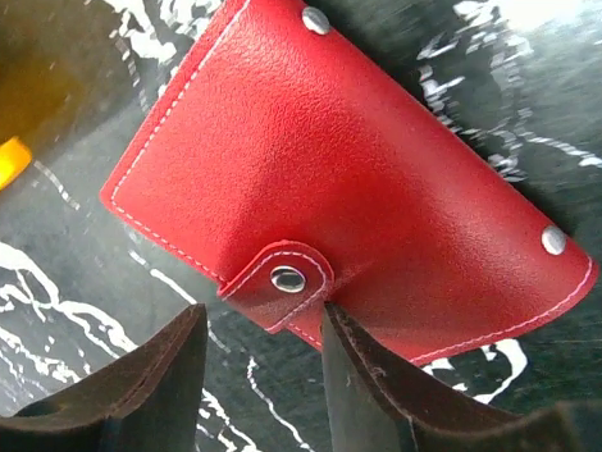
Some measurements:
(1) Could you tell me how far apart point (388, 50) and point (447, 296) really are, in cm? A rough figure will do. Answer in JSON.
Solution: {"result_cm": 6}
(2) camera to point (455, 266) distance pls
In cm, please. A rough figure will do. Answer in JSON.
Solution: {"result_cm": 12}
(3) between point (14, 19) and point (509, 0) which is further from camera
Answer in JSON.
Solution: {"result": "point (14, 19)"}
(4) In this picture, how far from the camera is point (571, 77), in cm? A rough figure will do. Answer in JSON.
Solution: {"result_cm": 11}
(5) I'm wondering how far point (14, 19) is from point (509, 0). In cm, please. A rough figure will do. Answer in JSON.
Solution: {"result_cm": 12}
